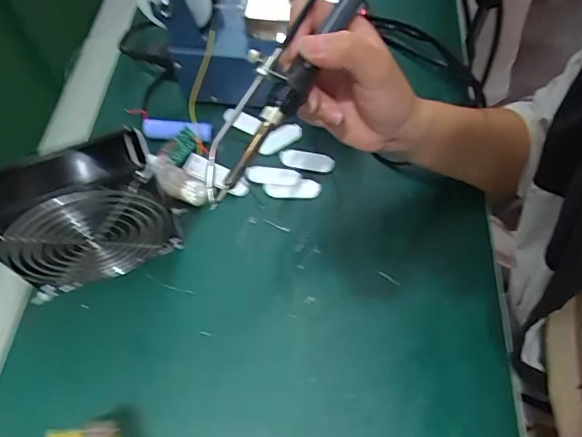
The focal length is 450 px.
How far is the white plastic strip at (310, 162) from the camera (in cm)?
44.9
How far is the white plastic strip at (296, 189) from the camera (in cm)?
43.4
